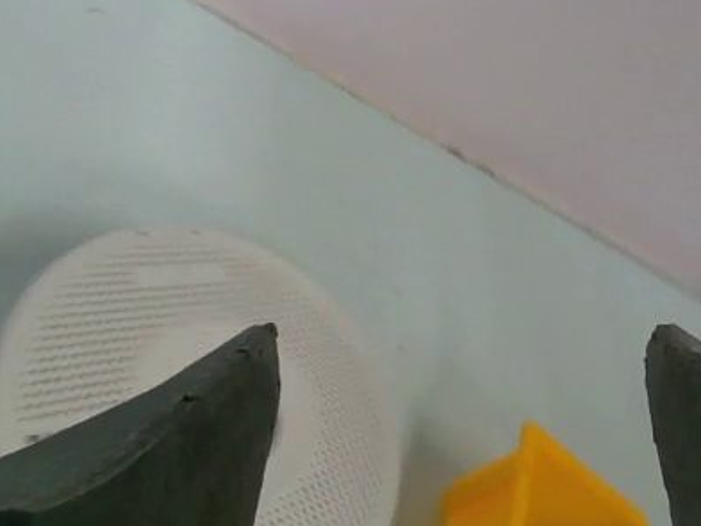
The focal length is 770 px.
Question: Please report how much more distance separates the camera from point [341, 163] than from point [239, 279].
1) 84 mm
2) 220 mm
3) 52 mm
4) 135 mm
Answer: 2

Question: what is distance of point [143, 466] to the camera
1) 196 mm
2) 92 mm
Answer: 2

Question: Point [418, 314] and point [109, 380]: which one is nearer to the camera?
1) point [109, 380]
2) point [418, 314]
Answer: 1

